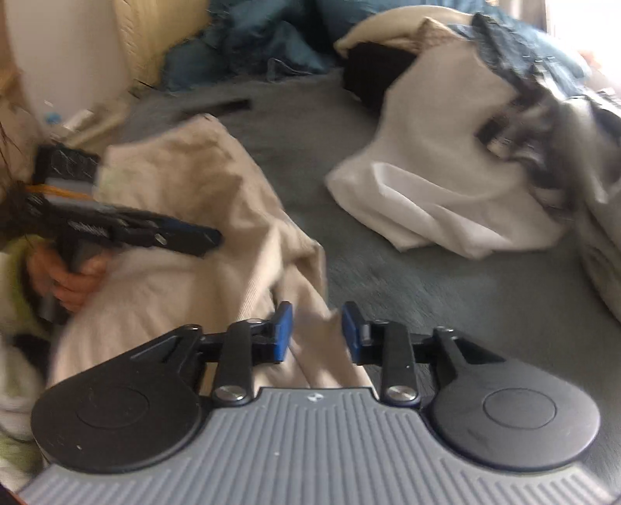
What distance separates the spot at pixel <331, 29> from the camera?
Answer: 56.2cm
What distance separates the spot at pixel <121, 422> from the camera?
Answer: 4.0cm
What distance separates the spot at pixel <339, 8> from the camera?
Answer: 51.0cm
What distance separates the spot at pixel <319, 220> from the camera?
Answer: 22.1cm
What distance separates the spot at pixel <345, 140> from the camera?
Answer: 30.9cm
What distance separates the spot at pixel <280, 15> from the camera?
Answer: 55.0cm
